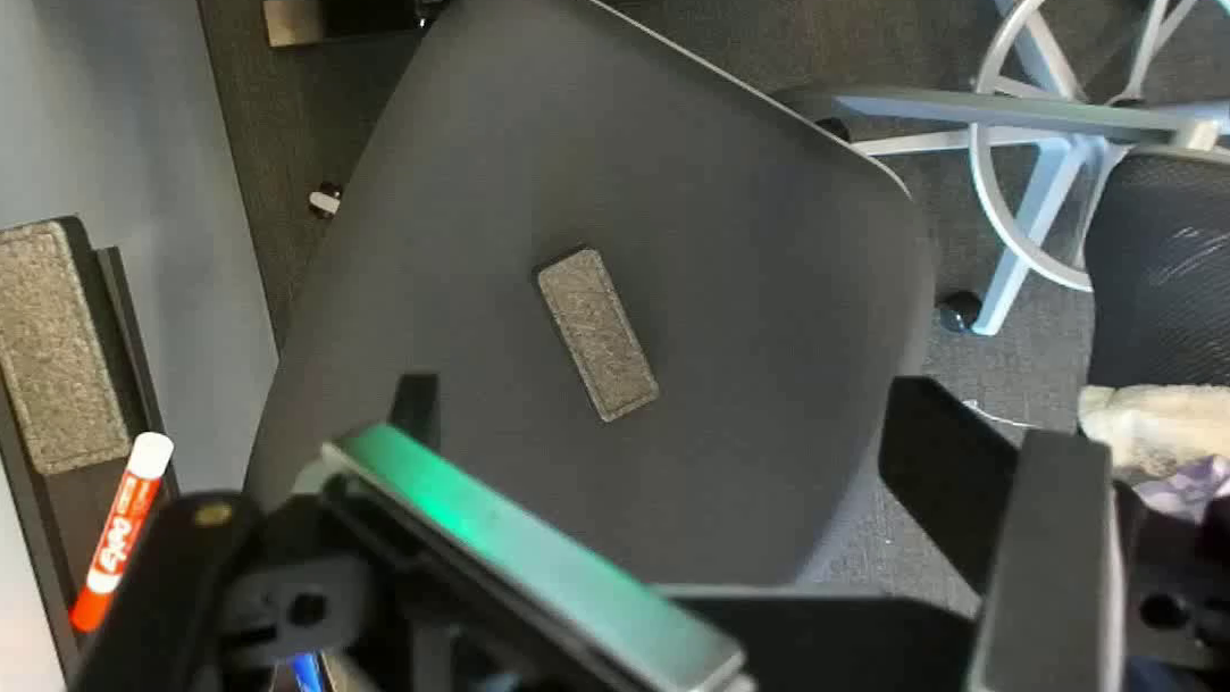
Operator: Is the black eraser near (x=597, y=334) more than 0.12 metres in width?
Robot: no
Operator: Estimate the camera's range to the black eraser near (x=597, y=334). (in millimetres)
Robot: 633
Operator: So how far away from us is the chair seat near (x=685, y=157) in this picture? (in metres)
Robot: 0.614
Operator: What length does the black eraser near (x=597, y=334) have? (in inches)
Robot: 5.3
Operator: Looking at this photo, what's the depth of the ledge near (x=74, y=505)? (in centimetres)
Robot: 45.3
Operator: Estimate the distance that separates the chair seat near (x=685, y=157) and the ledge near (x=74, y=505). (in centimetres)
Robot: 45.4
